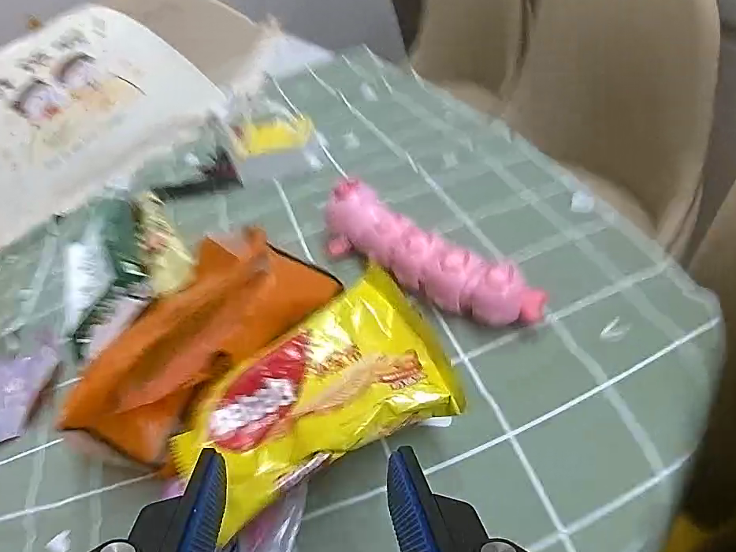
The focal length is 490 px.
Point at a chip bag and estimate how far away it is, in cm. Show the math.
Position in the image: (363, 367)
Endpoints: (179, 471), (431, 331)
Apparent span = sqrt((431 - 179)^2 + (471 - 331)^2) = 288 px
Actual span ≈ 12.0 cm
Distance from the camera = focal length * actual span / apparent span = 490 * 12.0 / 288 = 20.4 cm
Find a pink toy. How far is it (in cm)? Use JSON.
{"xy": [429, 264], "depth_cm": 23.7}
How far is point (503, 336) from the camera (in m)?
0.221
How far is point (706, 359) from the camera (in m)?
0.171
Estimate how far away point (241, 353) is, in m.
0.211
